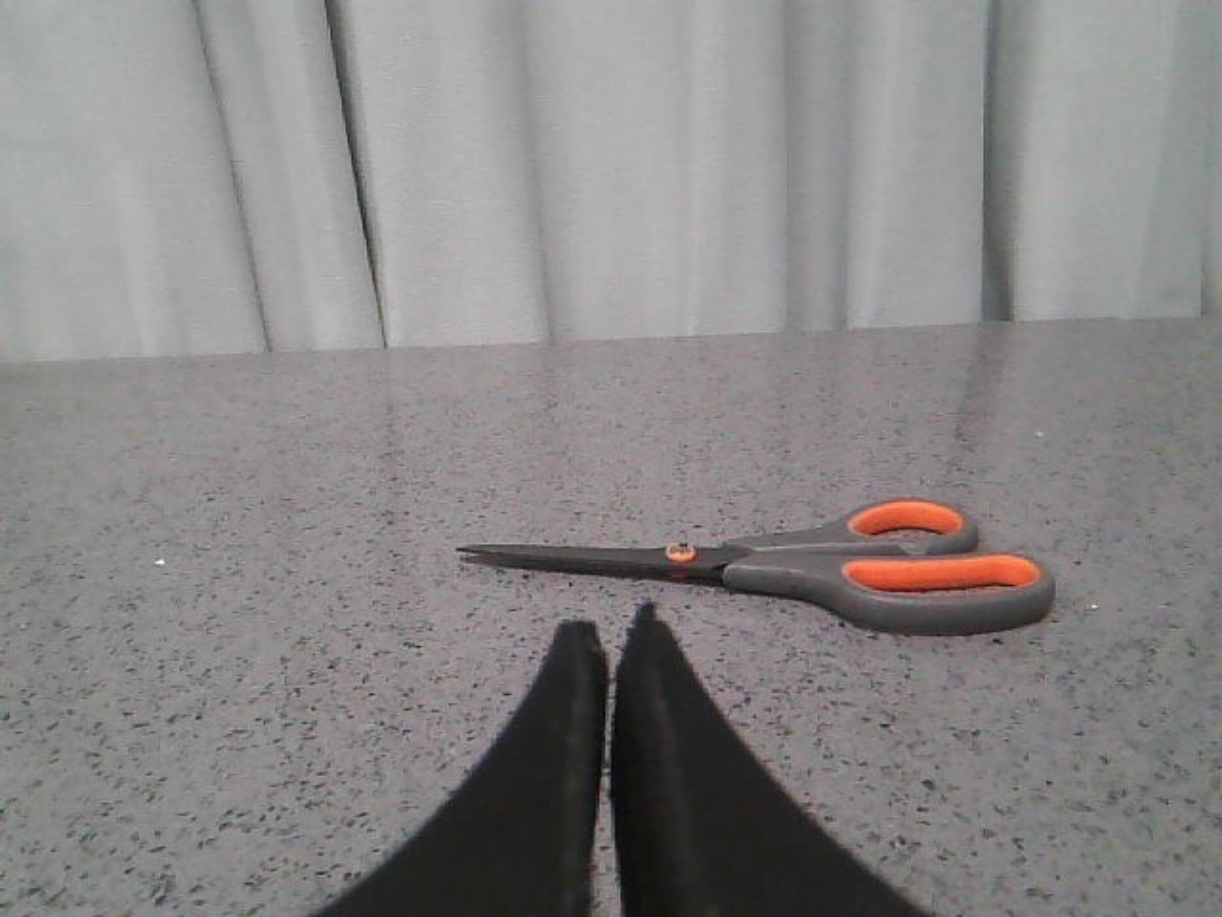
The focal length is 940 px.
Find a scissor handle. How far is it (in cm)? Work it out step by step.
Location: (881, 593)
Opposite edges: (751, 592), (1052, 594)
Span in the image = √((1052 − 751)² + (594 − 592)²) = 301 px
Real span ≈ 9.5 cm
Depth = focal length × real span ÷ span in the image = 940 × 9.5 ÷ 301 = 29.7 cm
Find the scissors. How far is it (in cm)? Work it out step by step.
Location: (923, 581)
Opposite edges: (510, 566), (1043, 566)
Span in the image = 1043 − 510 = 533 px
Real span ≈ 18.1 cm
Depth = focal length × real span ÷ span in the image = 940 × 18.1 ÷ 533 = 31.9 cm
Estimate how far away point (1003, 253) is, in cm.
64.3
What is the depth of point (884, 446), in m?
0.441
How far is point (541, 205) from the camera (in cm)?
60.8
